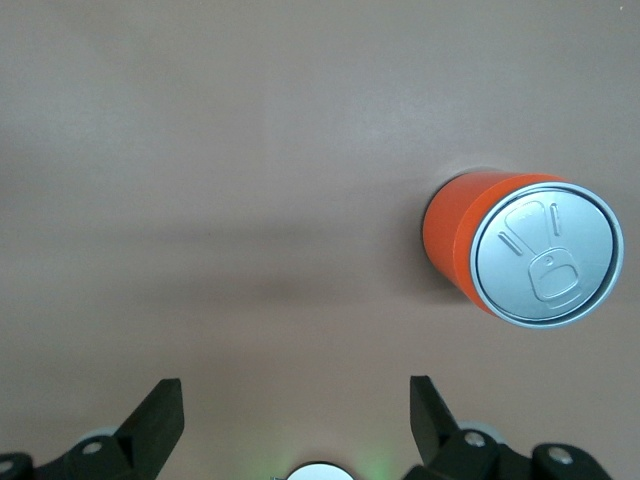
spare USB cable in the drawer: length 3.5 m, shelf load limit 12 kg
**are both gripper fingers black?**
Yes, both of them are black.

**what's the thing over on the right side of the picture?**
a drink can

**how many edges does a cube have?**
A cube has 12 edges.

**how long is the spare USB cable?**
3.5 m

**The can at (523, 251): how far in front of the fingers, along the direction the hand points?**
approximately 10.2 in

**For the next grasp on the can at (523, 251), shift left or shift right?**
right

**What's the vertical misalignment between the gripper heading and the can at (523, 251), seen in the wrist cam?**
0.7 in up

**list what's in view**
An orange can with a silver lid, a plain greyish surface, two black gripper fingers and part of a round white object at the bottom edge.

